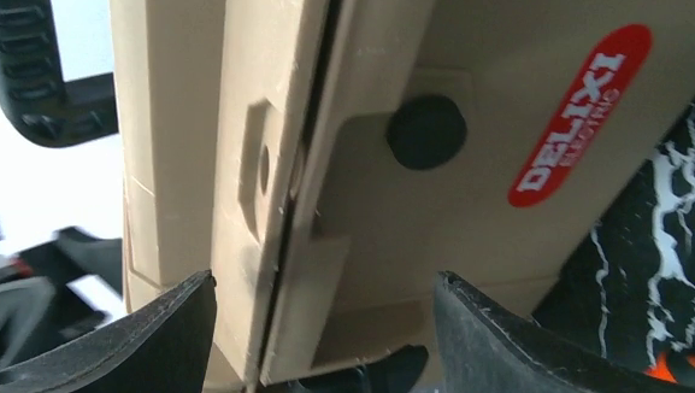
Estimate the extra distance from the camera to the spot at pixel (x=531, y=25) compared with the spot at pixel (x=140, y=345). In cm, please. A rough figure will do. Tell me briefly.
Answer: Close to 6 cm.
please estimate depth for the spot at pixel (x=388, y=44)
In cm, please. A rough figure will do. Tell me briefly.
Answer: Roughly 11 cm from the viewpoint.
depth from camera for the spot at pixel (x=687, y=216)
In cm, please. A rough figure will do. Answer in a sentence.
Answer: I'd say 22 cm.
How far back from the lens is the spot at pixel (x=307, y=286), in cm? A rough figure will do. Answer in a sentence.
Answer: It's 16 cm away.
30 cm — is the spot at pixel (x=365, y=193) closer than that to the camera? True or false?
Answer: True.
In three-dimensional space, how far apart are the spot at pixel (x=307, y=286) and the spot at pixel (x=687, y=216), in cm? A rough figure will do. Tell me briefly.
Answer: Best guess: 17 cm.
Is the spot at pixel (x=658, y=153) in excess of 50 cm from the lens? True or false?
Answer: False.
